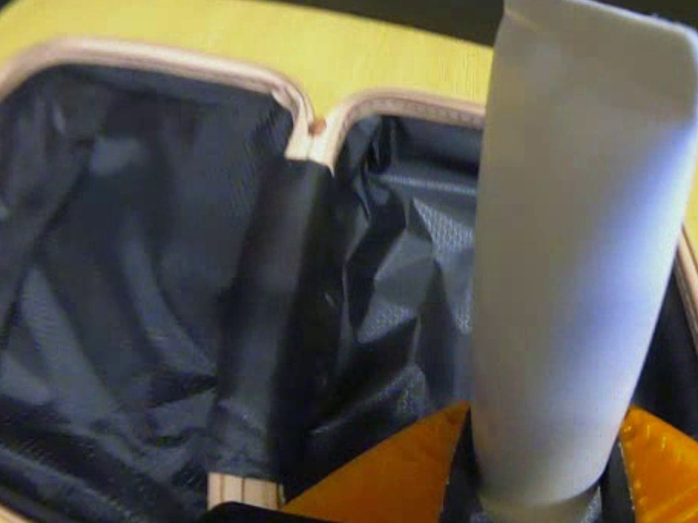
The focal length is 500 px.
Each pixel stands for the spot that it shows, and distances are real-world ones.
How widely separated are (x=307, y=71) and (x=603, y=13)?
36.2cm

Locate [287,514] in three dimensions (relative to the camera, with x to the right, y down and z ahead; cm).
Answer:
(-1.8, 5.7, 8.7)

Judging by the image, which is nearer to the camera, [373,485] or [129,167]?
[373,485]

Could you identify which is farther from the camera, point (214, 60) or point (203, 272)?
point (214, 60)

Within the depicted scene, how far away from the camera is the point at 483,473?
4.58 inches

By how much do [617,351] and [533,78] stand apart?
5.5 centimetres

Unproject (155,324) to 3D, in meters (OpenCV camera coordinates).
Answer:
(-0.090, 0.033, 0.207)

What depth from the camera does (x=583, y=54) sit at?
5.2 centimetres

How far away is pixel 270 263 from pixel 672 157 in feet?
0.579

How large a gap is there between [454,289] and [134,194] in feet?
0.604

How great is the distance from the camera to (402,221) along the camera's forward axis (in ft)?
0.941

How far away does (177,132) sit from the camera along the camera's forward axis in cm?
26.1

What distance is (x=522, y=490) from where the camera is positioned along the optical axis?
0.108 m

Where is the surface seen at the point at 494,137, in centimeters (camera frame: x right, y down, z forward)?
(2.2, -2.2, 7.1)

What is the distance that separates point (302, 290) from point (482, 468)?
0.115 metres

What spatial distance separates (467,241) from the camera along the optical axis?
28.6cm

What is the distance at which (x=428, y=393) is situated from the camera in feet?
0.757

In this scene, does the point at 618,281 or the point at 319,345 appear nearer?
the point at 618,281

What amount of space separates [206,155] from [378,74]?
7.66 inches

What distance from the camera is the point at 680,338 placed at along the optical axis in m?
0.216

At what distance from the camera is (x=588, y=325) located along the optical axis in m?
0.072

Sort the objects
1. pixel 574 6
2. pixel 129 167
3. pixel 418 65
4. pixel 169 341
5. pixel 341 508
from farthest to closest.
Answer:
pixel 418 65
pixel 129 167
pixel 169 341
pixel 341 508
pixel 574 6

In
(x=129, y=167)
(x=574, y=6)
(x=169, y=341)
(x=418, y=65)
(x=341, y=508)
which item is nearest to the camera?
(x=574, y=6)
